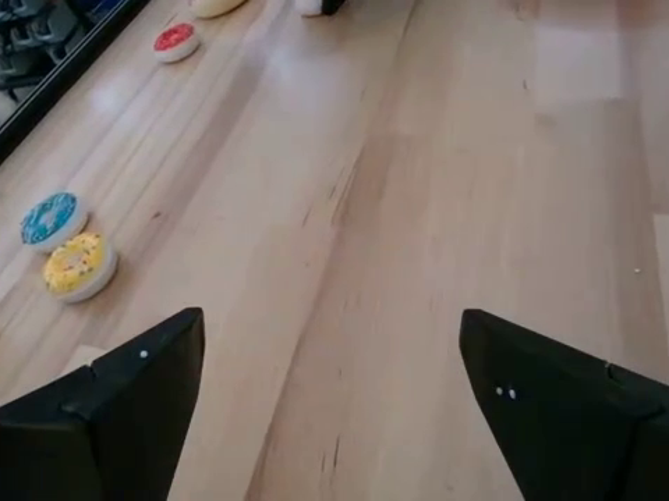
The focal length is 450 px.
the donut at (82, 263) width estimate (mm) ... 43
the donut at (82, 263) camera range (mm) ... 270
